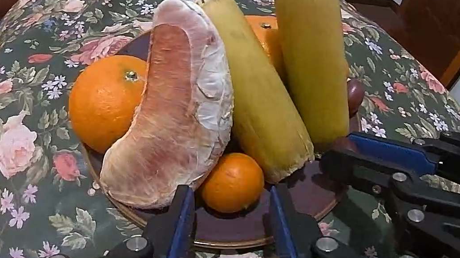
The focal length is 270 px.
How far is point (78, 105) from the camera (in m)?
0.13
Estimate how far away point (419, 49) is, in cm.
162.5
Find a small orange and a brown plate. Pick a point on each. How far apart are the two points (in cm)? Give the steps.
Small orange: at (231, 182), depth ≈ 12.9 cm
Brown plate: at (233, 239), depth ≈ 12.8 cm
Difference across the image ≈ 2.9 cm
Depth difference = 12.9 - 12.8 = 0.1 cm
Distance = √(difference across the image² + depth difference²) = √(2.9² + 0.1²) = 2.9 cm
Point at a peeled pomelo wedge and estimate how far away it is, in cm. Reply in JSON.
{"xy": [180, 113], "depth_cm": 11.4}
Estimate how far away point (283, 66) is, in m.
0.16
